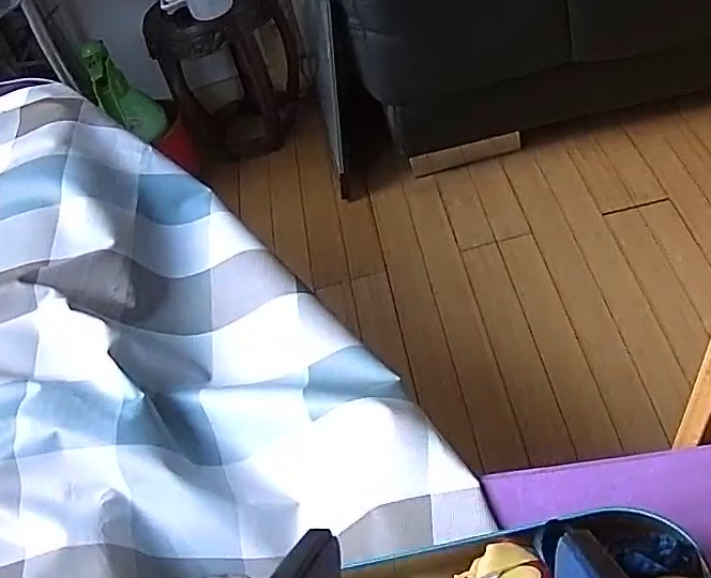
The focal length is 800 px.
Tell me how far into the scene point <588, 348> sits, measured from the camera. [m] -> Roughly 0.849 metres
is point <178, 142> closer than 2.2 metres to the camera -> Yes
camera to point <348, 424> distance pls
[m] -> Roughly 0.386 metres
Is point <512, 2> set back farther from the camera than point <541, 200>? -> No
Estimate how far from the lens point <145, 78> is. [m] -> Roughly 1.204 metres
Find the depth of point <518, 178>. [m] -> Roughly 1.055 metres
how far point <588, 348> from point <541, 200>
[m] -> Roughly 0.247 metres
